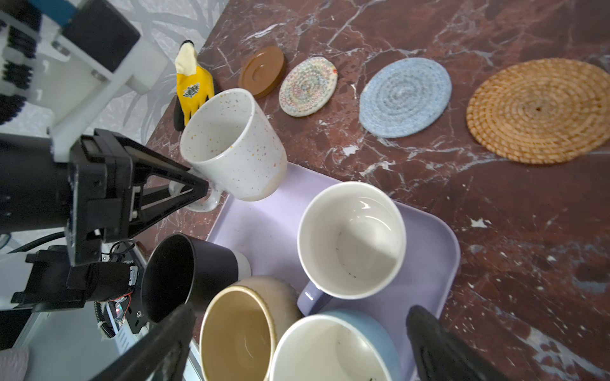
What's the depth to the point at (57,66)?
(a) 74 millimetres
(b) 44 millimetres
(c) 126 millimetres
c
Which is farther away in this picture, the point at (89,224) or the point at (312,110)?
(a) the point at (89,224)
(b) the point at (312,110)
b
What's the length of the vector from the point at (57,66) to the point at (464,107)?
(a) 244 millimetres
(b) 349 millimetres
b
What's the distance to the point at (491,323) from the camera position?
(a) 379 millimetres
(b) 183 millimetres
b
